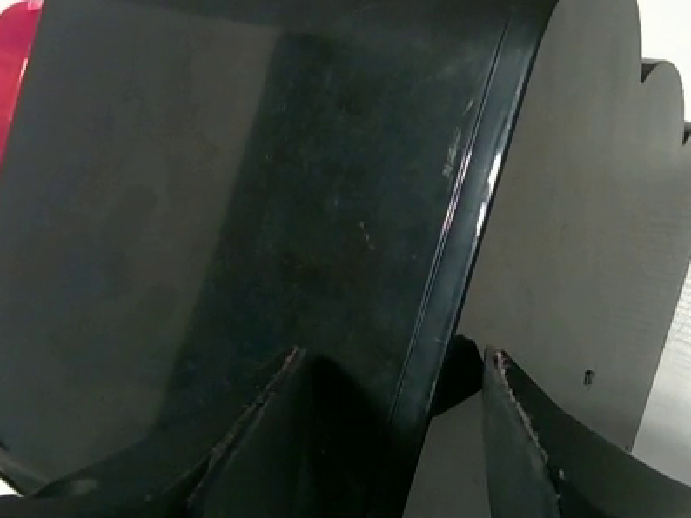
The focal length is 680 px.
the point at 503,89 camera depth (centimetres) = 13.4
the point at 578,87 camera distance (centimetres) = 14.9
the point at 73,398 distance from lens (centimetres) = 20.5
